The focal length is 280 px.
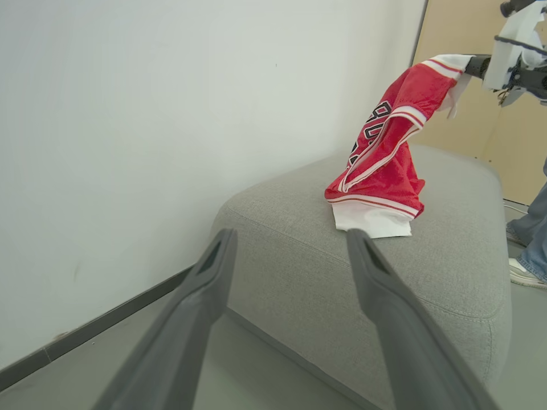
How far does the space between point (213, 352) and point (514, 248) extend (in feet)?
4.21

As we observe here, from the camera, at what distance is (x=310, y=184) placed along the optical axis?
25.05 inches

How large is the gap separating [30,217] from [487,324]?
76.5 centimetres

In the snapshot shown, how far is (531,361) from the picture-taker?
24.89 inches

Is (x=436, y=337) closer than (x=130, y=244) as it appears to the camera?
Yes

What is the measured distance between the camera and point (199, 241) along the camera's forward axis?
2.806ft

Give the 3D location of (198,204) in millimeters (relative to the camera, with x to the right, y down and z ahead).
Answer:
(-214, 1, 807)

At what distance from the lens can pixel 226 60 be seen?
2.376 feet

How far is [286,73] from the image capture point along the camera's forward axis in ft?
2.99

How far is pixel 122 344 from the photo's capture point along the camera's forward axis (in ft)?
2.15

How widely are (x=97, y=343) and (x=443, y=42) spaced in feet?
7.17

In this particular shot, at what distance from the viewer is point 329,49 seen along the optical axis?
3.454 ft

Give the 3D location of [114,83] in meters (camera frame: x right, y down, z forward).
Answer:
(-0.302, -0.232, 0.554)

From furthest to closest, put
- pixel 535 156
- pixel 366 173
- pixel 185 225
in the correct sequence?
pixel 535 156 > pixel 185 225 > pixel 366 173

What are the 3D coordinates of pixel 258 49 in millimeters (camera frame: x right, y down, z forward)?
(-42, -433, 791)

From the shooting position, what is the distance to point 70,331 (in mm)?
624

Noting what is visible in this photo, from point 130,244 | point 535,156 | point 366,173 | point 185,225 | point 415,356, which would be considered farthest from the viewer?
point 535,156

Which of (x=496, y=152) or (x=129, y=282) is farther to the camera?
(x=496, y=152)

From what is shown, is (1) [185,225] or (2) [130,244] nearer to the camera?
(2) [130,244]

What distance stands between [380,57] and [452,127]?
741mm

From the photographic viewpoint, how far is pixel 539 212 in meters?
0.99

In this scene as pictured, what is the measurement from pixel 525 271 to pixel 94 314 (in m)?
1.37
